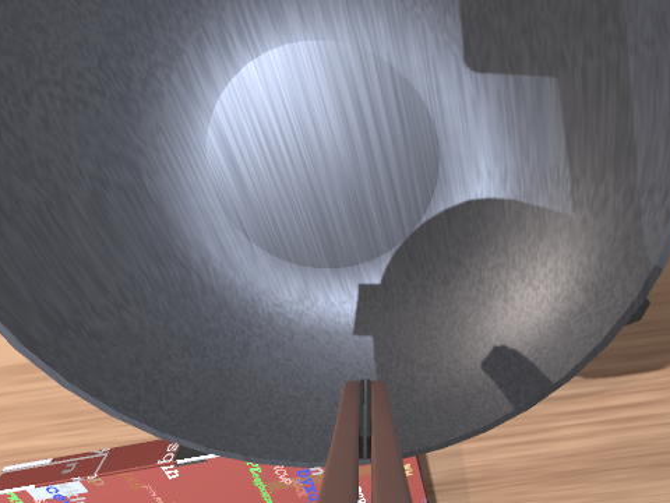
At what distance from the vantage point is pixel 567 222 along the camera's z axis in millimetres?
127

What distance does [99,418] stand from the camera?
0.685 feet

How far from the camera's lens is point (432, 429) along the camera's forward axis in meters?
0.145

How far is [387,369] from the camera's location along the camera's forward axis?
16.0 centimetres

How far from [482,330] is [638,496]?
184mm

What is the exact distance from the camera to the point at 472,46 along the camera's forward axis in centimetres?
11.9

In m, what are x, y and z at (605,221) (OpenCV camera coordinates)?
(0.080, -0.009, 0.118)

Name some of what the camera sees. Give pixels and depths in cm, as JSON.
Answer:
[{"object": "bowl", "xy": [311, 200], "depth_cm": 14.8}]

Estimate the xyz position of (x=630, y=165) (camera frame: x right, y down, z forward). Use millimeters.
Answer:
(80, -23, 108)

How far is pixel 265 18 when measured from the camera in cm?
12.2

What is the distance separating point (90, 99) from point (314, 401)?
0.400 ft

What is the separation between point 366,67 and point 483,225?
6.6 centimetres

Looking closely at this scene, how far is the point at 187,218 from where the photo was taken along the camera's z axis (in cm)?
15.2

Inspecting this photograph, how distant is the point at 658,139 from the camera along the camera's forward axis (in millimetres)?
99

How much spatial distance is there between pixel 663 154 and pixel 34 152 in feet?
0.549
